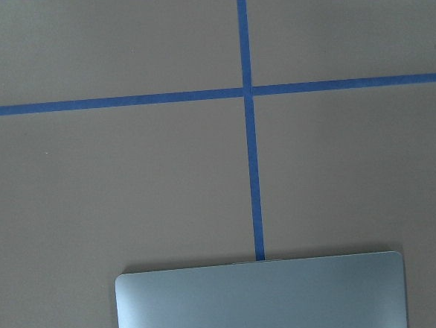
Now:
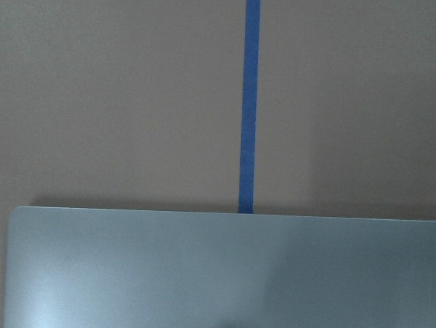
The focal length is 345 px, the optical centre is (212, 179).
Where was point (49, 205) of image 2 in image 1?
[134, 269]
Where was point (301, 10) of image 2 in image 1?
[281, 124]
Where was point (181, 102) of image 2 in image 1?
[210, 193]
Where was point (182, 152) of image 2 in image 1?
[215, 225]
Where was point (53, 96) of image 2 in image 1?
[127, 198]
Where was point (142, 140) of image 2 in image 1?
[188, 220]
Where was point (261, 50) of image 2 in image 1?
[258, 153]
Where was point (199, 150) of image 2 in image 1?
[226, 222]
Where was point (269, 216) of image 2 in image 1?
[276, 261]
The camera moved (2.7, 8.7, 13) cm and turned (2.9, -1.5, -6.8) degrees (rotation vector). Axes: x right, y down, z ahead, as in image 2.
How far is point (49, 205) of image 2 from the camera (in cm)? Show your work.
Match in image 1: (134, 269)
Lens distortion: small
With the camera's turn undone = (134, 269) rotated by (-2.9, 1.5, 6.8) degrees = (131, 278)
Disparity in x = 131 - 49 = 82 px
Pixels from centre = 131 - 212 = -81 px
Depth = (focal length * move right - pixels from centre * move ahead) / disparity = (345 * 2.7 - (-81) * 13) / 82 = (931.5 - (-1053)) / 82 = 1984.5 / 82 = 24.2 cm
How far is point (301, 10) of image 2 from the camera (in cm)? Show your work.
Match in image 1: (281, 124)
Lens distortion: small
With the camera's turn undone = (281, 124) rotated by (-2.9, 1.5, 6.8) degrees = (295, 151)
Disparity in y = 151 - 10 = 141 px
Pixels from centre = 151 - 179 = -28 px
Depth = (focal length * move down - pixels from centre * move ahead) / disparity = (345 * 8.7 - (-28) * 13) / 141 = (3001.5 - (-364)) / 141 = 3365.5 / 141 = 23.9 cm
